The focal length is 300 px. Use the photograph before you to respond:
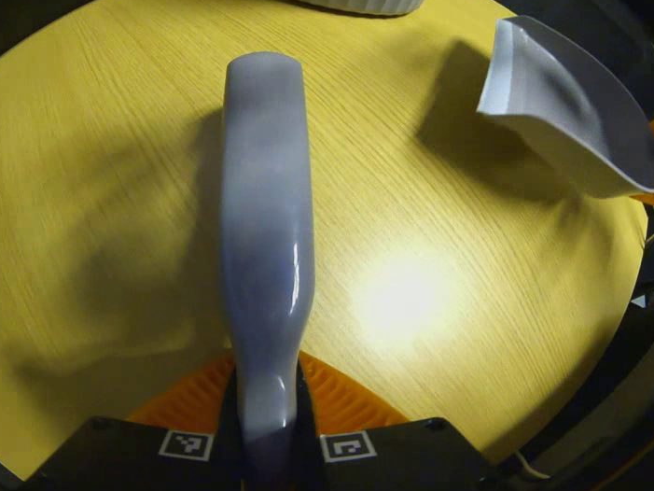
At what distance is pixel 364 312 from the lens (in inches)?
5.54

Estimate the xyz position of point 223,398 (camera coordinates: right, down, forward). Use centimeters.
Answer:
(-3.3, 6.2, 8.8)

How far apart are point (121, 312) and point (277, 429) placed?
93 mm

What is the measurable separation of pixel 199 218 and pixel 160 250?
0.025 metres

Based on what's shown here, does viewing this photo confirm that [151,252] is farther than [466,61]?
No

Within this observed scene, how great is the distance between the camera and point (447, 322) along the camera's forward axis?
150mm

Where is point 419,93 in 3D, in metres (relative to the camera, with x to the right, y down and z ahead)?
(0.069, -0.114, 0.174)

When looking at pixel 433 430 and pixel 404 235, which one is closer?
pixel 433 430

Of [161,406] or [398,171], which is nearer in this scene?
[161,406]

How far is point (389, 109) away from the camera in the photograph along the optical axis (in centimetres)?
16.4

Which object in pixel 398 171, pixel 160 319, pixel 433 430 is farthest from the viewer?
pixel 398 171

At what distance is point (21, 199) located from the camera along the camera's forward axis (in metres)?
0.101

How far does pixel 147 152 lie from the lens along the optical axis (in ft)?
0.412

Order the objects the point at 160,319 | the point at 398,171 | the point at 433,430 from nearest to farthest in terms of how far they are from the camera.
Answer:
the point at 433,430 < the point at 160,319 < the point at 398,171

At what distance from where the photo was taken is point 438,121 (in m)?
0.172

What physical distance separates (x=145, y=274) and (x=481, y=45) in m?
0.374

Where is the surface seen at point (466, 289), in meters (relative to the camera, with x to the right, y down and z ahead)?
(0.080, 0.029, 0.155)

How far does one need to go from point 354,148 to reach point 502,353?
0.169 metres

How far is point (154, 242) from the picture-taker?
12.1 centimetres

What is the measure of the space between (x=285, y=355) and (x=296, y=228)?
4.7cm

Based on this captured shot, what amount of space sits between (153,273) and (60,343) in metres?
0.074

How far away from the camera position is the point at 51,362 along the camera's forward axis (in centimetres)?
9.6

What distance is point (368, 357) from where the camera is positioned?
13.8 centimetres
